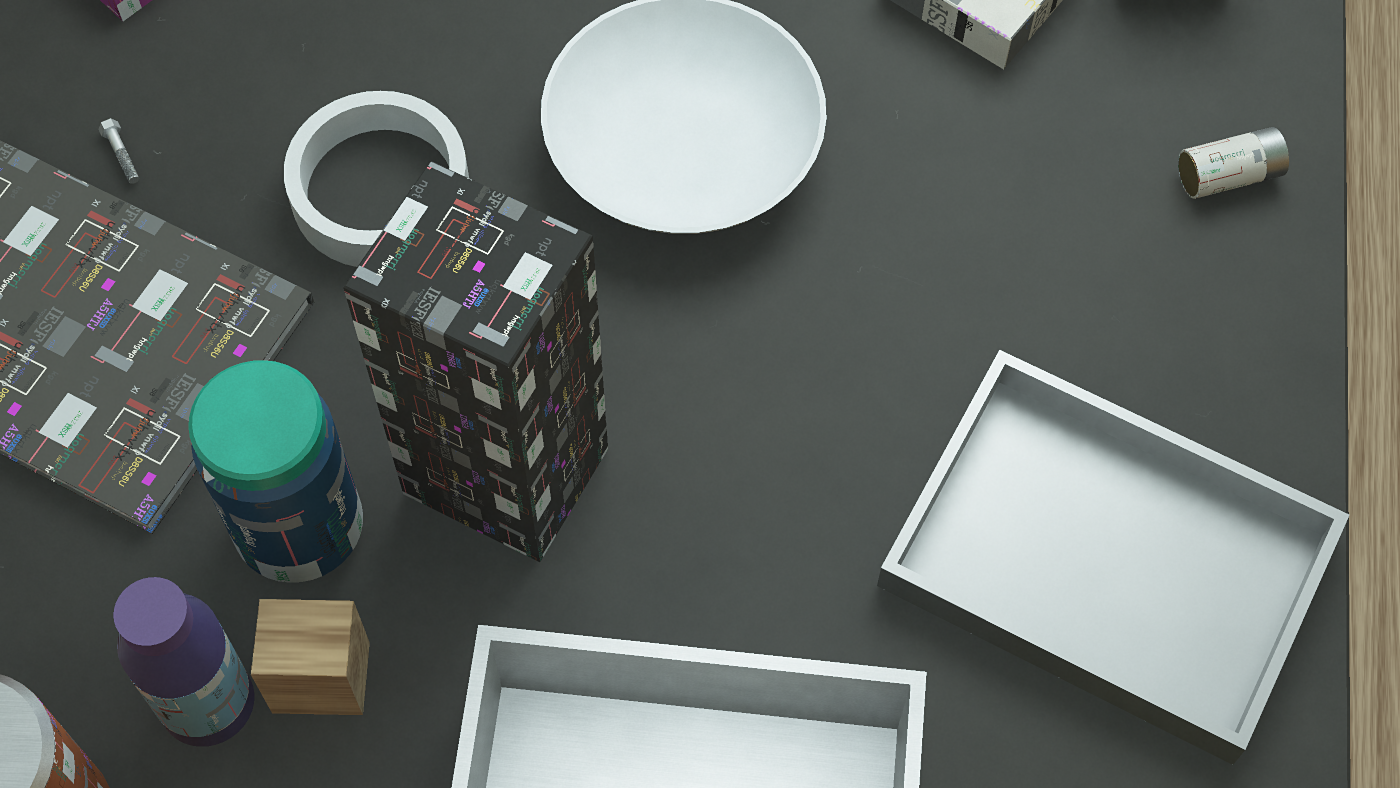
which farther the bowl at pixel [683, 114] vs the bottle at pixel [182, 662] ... The bowl.
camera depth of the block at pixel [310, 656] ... 93.5 cm.
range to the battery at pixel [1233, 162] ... 108.9 cm.
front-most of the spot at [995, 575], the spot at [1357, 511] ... The spot at [995, 575].
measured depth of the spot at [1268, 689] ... 96.5 cm.
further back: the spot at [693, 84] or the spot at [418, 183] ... The spot at [693, 84].
